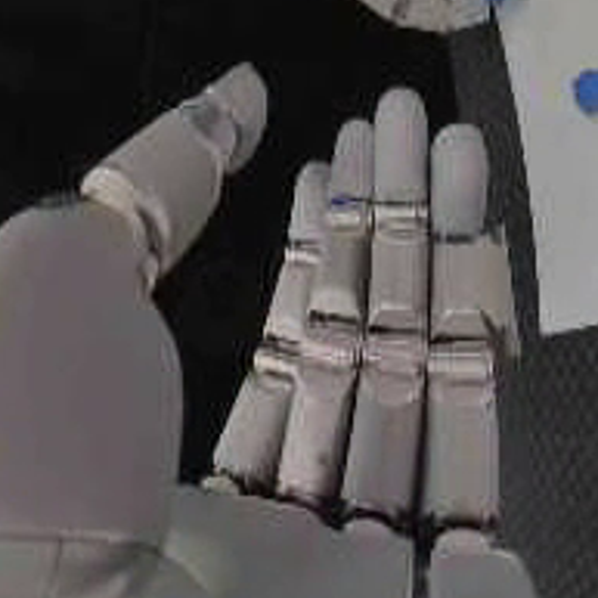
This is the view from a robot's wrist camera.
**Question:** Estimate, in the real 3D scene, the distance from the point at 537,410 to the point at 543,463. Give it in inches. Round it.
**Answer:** Close to 1 inch.

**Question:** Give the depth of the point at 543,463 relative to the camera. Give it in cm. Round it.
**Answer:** The camera is 23 centimetres from the point at 543,463.

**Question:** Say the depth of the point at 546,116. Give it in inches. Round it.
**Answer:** It's roughly 9 inches from the lens.

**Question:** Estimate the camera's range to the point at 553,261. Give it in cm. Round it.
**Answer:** That's 22 centimetres.

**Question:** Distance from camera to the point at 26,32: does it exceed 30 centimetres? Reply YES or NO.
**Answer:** YES

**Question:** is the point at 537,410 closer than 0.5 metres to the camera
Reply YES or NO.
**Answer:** YES

